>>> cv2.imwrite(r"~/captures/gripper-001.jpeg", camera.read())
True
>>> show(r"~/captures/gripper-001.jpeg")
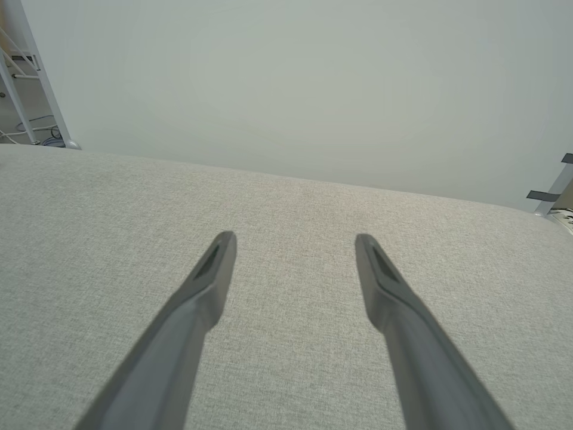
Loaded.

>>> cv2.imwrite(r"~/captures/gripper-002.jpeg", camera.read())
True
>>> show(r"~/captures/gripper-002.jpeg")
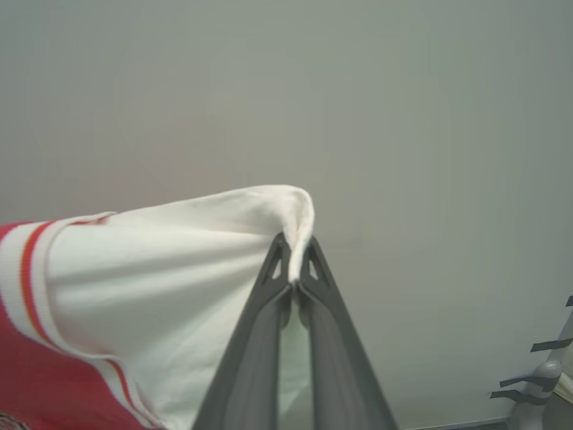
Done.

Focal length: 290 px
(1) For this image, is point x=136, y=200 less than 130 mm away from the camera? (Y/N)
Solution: N
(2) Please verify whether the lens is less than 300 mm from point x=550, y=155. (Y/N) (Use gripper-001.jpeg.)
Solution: N
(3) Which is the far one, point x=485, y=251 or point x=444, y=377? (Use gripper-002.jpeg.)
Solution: Point x=444, y=377 sits farther back.
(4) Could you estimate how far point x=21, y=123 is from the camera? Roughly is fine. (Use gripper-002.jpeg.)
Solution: The camera is 246 mm from point x=21, y=123.
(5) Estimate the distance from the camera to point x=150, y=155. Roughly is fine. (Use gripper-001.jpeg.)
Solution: 759 mm from the camera.
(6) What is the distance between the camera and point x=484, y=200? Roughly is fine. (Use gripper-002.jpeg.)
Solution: It's 295 mm away.
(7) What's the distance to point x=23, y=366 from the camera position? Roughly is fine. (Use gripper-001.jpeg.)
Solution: Its depth is about 204 mm.
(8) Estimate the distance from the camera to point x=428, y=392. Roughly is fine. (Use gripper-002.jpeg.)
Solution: Roughly 450 mm.
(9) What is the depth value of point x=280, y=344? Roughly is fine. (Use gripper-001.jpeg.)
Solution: The depth is 229 mm.
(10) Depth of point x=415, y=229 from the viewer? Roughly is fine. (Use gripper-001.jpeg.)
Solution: 364 mm from the camera.
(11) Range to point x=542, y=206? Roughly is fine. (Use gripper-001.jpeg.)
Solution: Roughly 641 mm.
